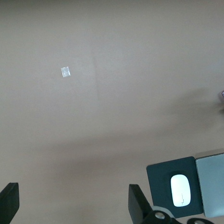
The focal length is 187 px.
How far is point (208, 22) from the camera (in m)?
0.568
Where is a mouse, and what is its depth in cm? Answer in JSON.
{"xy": [181, 190], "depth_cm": 61.7}
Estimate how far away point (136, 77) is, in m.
0.593
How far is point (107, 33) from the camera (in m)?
0.580
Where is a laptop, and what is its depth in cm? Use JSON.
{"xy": [219, 182], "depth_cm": 61.6}
